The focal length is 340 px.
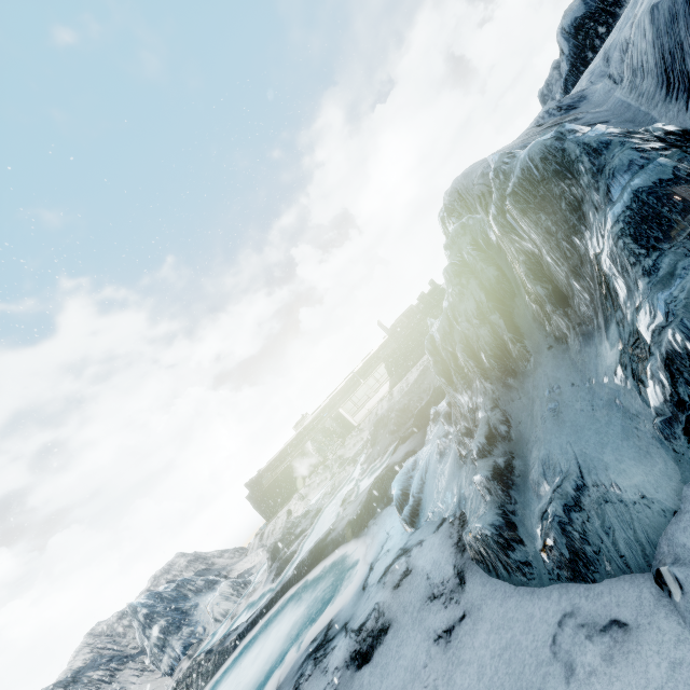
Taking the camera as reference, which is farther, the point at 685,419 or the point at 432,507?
the point at 432,507

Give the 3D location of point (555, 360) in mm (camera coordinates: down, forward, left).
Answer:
(219, 4840, -2957)

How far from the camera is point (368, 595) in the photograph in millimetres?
7812

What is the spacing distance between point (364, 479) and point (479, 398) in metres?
15.6

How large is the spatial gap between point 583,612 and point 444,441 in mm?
5333

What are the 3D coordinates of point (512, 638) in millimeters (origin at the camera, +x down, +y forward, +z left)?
(3616, 4246, -2063)

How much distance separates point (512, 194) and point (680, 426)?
3.19m

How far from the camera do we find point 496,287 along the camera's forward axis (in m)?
6.01

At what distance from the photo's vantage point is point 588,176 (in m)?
3.69

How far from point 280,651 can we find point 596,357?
12.9 meters

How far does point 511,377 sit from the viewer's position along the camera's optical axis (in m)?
5.49

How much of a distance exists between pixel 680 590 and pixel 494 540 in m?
2.09

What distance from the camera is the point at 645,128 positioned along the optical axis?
3.42 meters

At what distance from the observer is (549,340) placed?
16.5ft

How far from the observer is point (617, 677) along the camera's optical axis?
304 centimetres

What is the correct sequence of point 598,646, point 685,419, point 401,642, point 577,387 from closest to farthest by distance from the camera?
point 685,419
point 598,646
point 577,387
point 401,642

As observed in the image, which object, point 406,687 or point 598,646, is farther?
point 406,687

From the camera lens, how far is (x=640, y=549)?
3559 mm

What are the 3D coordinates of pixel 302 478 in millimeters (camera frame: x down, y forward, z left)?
(14461, 37469, 4625)

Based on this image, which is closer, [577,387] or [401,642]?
[577,387]

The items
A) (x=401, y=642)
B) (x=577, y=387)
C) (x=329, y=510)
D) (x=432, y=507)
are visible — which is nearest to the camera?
(x=577, y=387)

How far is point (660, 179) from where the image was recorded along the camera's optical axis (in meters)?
3.07

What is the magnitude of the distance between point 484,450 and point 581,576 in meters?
1.84
